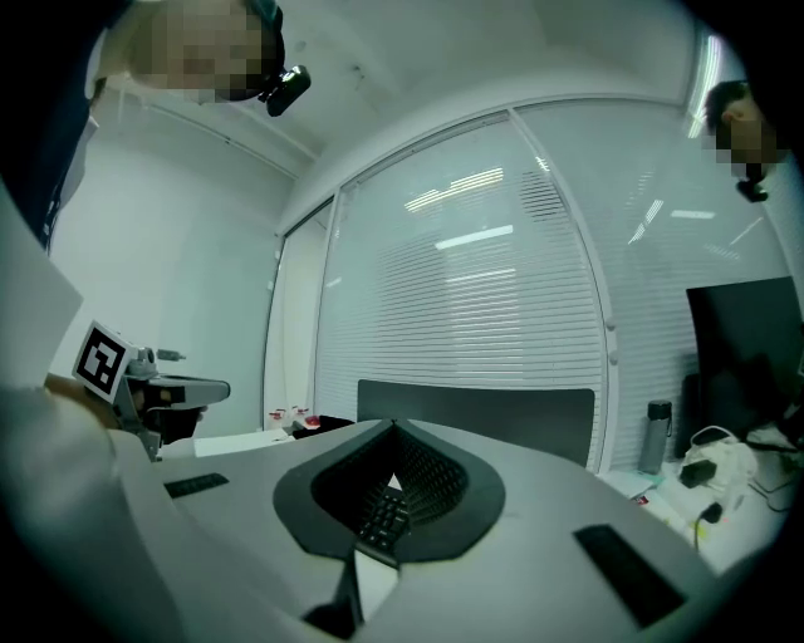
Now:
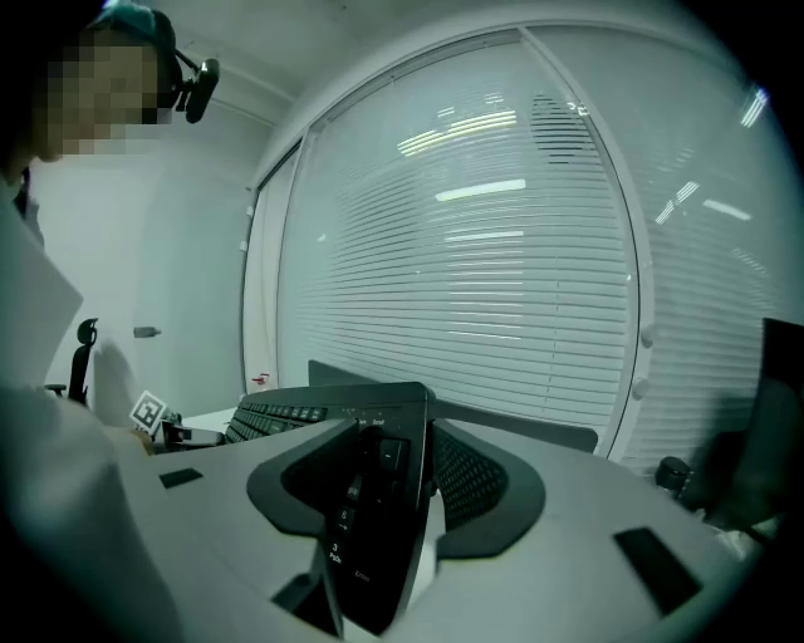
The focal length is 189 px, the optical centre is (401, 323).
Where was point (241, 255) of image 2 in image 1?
[268, 294]
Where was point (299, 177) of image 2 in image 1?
[334, 230]
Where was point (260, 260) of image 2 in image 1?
[290, 299]
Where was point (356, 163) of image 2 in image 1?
[393, 225]
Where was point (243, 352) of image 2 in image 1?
[262, 386]
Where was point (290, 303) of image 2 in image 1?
[333, 334]
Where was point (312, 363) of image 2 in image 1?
[362, 382]
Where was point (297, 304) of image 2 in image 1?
[341, 335]
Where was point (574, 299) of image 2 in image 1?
[557, 309]
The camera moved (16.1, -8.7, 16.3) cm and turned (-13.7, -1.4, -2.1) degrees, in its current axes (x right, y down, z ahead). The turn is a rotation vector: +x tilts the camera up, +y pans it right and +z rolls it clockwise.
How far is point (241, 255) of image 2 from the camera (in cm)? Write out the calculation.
Match in image 1: (268, 294)
Lens distortion: too large to triangulate
Depth: about 118.6 cm
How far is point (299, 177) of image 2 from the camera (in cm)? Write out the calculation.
Match in image 1: (334, 230)
Lens distortion: too large to triangulate
Depth: about 78.9 cm
